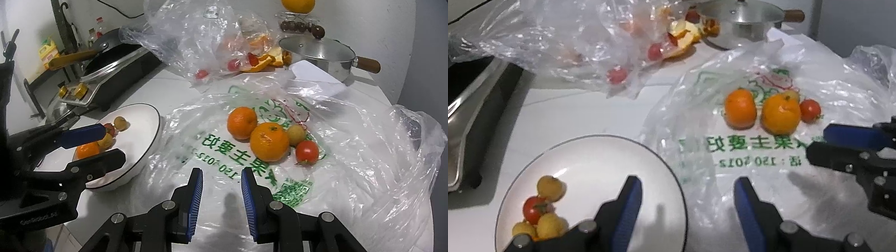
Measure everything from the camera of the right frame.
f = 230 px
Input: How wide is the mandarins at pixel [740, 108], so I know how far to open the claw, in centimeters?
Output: Approx. 3.6 cm
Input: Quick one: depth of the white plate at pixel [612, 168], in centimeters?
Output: Approx. 21.1 cm
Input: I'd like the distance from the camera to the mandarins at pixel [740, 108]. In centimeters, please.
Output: Approx. 23.8 cm
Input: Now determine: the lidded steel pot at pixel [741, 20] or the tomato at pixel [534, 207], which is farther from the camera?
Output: The lidded steel pot
